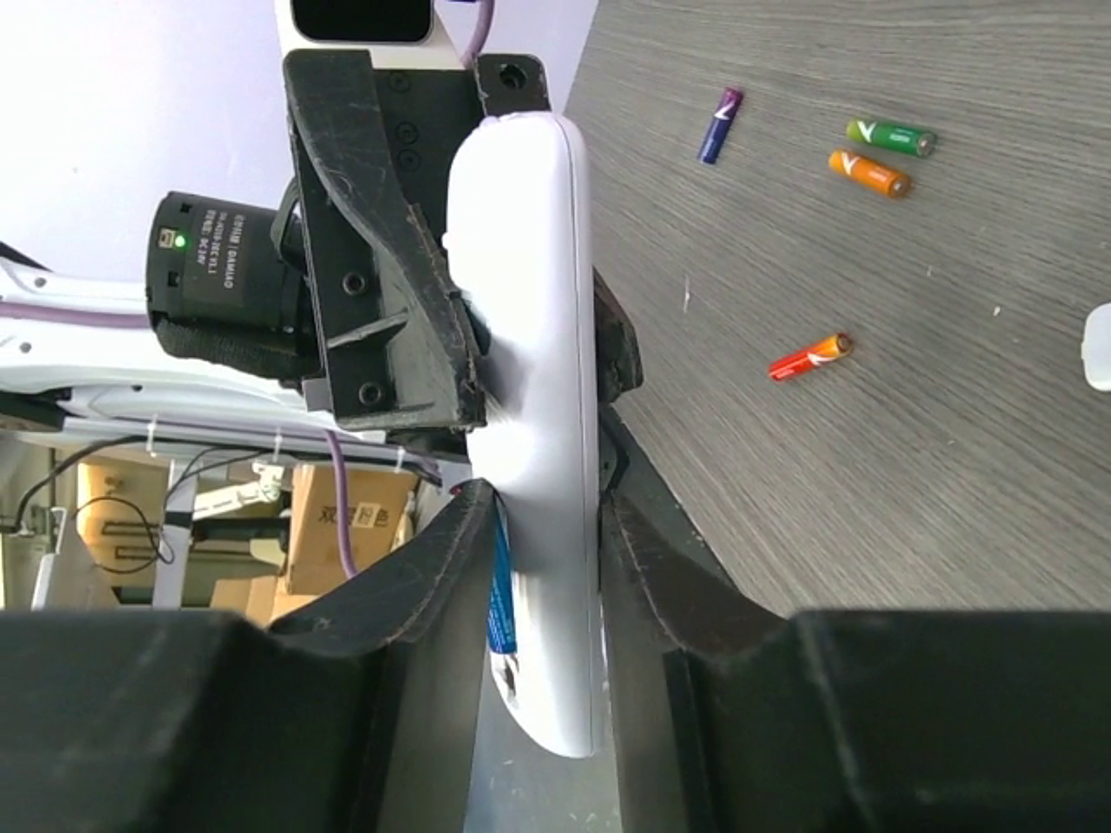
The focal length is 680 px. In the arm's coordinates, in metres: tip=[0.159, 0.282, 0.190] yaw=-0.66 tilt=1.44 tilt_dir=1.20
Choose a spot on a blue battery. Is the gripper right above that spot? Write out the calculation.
Blue battery: pixel (731, 99)
Where the gripper would land: (1035, 559)
Gap right in the image ≈ -0.091 m
Gap up in the image ≈ 0.275 m
Image right, in the arm's axes = (cos(yaw), sin(yaw)) = (cos(-0.66), sin(-0.66)) = (0.790, -0.613)
Image up, in the arm's axes = (-sin(yaw), cos(yaw)) = (0.613, 0.790)
Move = gap right × image right + gap up × image up = -0.091 × (0.790, -0.613) + 0.275 × (0.613, 0.790) = (0.097, 0.273) m
Goal = tip + move = (0.159, 0.282) + (0.097, 0.273) = (0.256, 0.555) m
Length of the move = √(0.097² + 0.273²) = 0.290 m
Lined up (within 0.02 m)? 0.290 ≥ 0.02, so no
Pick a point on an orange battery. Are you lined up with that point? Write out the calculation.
Orange battery: pixel (893, 183)
Where the gripper would land: (1035, 559)
Gap right in the image ≈ -0.009 m
Gap up in the image ≈ 0.154 m
Image right, in the arm's axes = (cos(yaw), sin(yaw)) = (cos(-0.66), sin(-0.66)) = (0.790, -0.613)
Image up, in the arm's axes = (-sin(yaw), cos(yaw)) = (0.613, 0.790)
Move = gap right × image right + gap up × image up = -0.009 × (0.790, -0.613) + 0.154 × (0.613, 0.790) = (0.087, 0.127) m
Goal = tip + move = (0.159, 0.282) + (0.087, 0.127) = (0.246, 0.409) m
Length of the move = √(0.087² + 0.127²) = 0.154 m
Lined up (within 0.02 m)? 0.154 ≥ 0.02, so no
